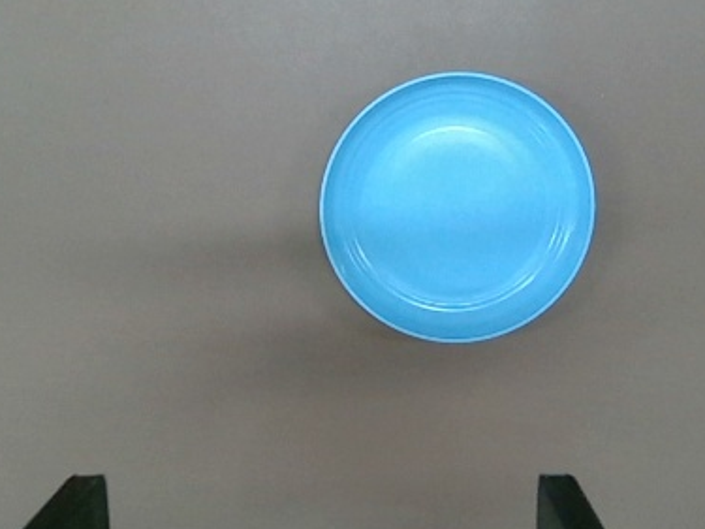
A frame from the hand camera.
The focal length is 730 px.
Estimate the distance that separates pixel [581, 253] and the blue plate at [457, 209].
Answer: 95 millimeters.
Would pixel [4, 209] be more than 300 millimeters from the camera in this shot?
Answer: Yes.
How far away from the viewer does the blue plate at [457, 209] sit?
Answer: 537 millimeters.
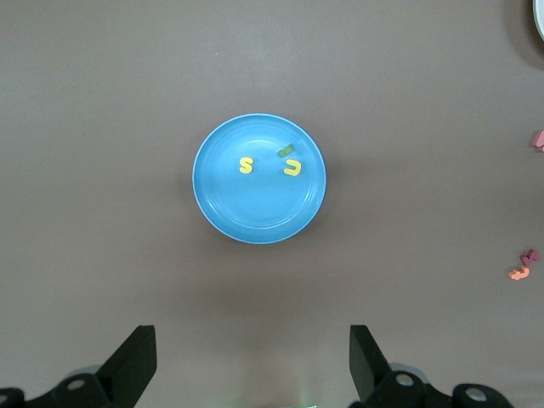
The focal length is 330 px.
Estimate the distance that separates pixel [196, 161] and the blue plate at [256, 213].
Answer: 121 millimeters.
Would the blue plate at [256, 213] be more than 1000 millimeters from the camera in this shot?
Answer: No.
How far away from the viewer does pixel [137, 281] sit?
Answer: 557 millimeters.
